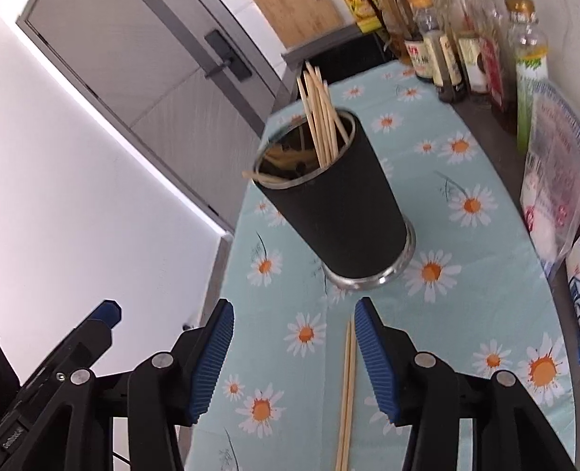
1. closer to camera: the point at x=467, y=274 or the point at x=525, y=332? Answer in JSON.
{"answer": "point at x=525, y=332"}
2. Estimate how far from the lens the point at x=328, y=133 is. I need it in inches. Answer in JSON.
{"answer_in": 10.2}
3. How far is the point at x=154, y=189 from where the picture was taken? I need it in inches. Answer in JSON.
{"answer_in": 62.6}
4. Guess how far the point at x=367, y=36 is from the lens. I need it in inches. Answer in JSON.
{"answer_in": 33.5}
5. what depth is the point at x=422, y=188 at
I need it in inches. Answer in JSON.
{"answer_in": 13.5}
